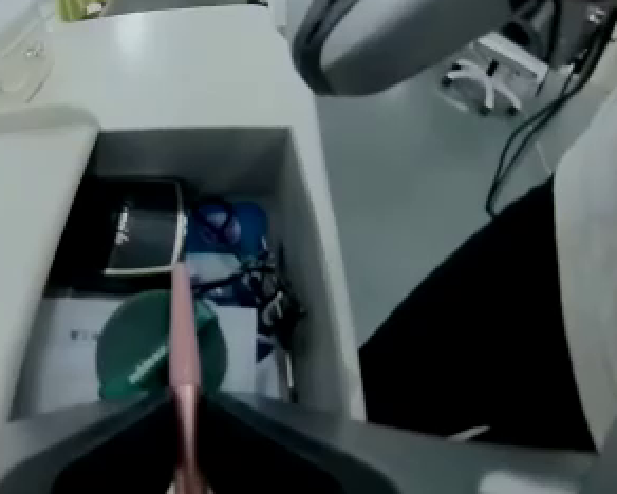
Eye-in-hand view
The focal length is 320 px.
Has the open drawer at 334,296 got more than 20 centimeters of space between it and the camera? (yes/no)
No.
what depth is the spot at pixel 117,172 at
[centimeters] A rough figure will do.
15
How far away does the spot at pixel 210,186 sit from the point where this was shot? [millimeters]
175
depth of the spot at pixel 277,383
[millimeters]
147
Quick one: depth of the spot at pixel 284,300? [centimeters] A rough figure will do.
13
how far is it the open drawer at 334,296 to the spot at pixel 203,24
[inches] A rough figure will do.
17
